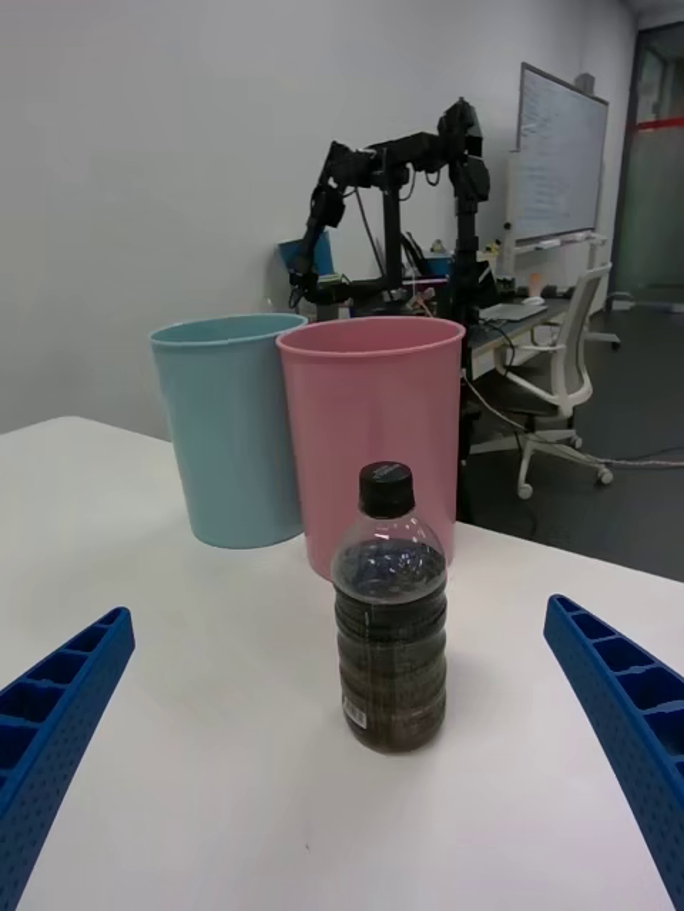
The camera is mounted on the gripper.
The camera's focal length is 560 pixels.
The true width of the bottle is 65 millimeters.
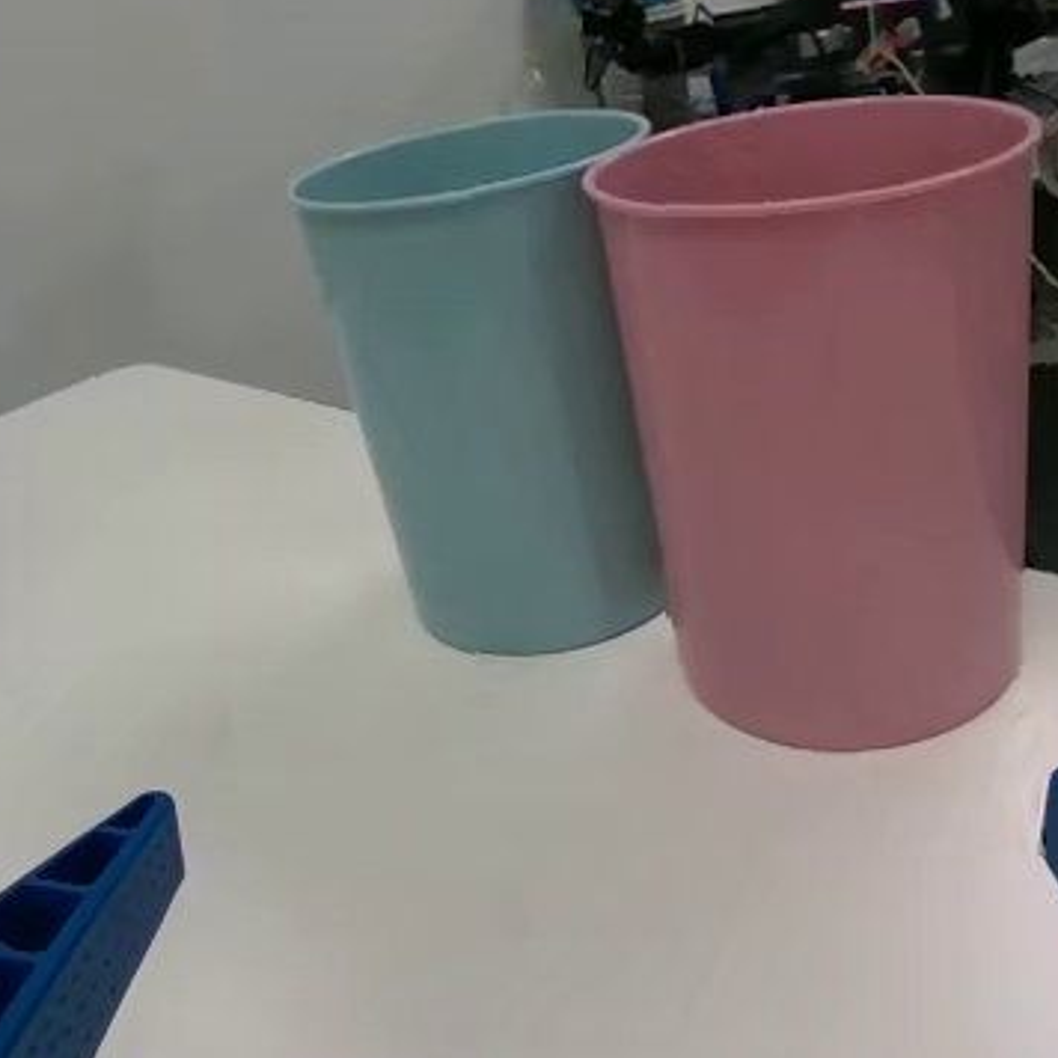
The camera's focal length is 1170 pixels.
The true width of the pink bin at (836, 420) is 143 millimeters.
